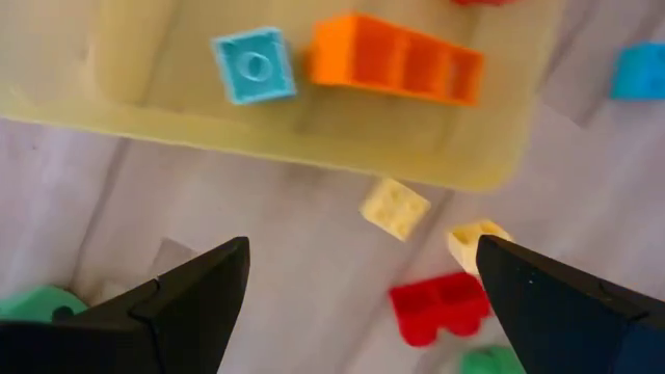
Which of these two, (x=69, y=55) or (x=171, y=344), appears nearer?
(x=171, y=344)

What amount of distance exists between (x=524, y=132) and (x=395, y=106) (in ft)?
0.300

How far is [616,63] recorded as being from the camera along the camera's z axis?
0.219 metres

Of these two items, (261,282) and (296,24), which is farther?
(261,282)

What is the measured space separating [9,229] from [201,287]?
0.255m

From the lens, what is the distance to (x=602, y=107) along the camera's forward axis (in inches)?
8.92

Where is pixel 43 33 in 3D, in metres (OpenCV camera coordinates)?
(-0.179, -0.096, 0.205)

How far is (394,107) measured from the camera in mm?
222

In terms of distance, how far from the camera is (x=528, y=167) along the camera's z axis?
23.5 centimetres

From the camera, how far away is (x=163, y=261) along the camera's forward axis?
0.243 metres

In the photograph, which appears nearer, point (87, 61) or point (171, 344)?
point (171, 344)

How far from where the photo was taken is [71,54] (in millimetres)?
208

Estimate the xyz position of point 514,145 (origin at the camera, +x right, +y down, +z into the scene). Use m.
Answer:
(0.124, -0.031, 0.231)

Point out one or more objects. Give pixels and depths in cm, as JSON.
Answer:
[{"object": "small light blue block", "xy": [253, 65], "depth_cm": 17.7}, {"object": "red block", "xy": [440, 308], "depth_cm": 22.4}, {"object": "orange block", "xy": [395, 60], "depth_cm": 17.1}]

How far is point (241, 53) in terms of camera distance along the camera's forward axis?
177mm

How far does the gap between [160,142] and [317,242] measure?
126 mm

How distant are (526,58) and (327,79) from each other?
0.135 metres

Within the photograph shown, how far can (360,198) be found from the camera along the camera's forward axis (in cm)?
23.7
